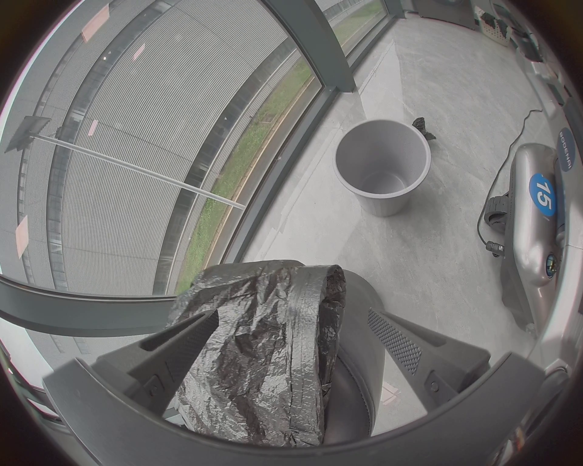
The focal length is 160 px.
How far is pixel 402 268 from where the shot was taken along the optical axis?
1.401 ft

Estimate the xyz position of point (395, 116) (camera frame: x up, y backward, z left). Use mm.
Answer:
(490, -484, -431)

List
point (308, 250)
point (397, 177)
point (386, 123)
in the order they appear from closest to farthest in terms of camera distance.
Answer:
point (386, 123)
point (397, 177)
point (308, 250)

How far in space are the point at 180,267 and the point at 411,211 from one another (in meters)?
0.94

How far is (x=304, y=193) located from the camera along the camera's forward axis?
64.1 cm

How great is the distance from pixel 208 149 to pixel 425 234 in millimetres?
792

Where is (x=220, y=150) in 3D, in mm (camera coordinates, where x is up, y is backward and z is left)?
(315, -522, 271)

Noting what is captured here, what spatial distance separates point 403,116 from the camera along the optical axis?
1.531ft

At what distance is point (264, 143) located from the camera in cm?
63.1

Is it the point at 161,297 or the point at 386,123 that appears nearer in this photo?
the point at 386,123

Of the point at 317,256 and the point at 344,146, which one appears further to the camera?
the point at 317,256

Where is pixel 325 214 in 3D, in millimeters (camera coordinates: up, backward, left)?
(74, -586, -126)

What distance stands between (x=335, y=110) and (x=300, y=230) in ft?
1.98

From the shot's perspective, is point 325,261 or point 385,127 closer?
point 385,127

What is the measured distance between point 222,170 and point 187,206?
19.5cm

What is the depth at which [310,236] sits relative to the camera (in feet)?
1.98

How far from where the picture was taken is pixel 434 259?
0.38 m

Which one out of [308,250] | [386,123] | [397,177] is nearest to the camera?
[386,123]

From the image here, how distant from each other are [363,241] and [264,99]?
2.234ft

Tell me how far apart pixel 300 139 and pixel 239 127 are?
0.885 ft

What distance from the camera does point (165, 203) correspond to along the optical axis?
0.46 meters

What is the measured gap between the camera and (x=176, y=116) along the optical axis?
0.35m

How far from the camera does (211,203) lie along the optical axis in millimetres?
598
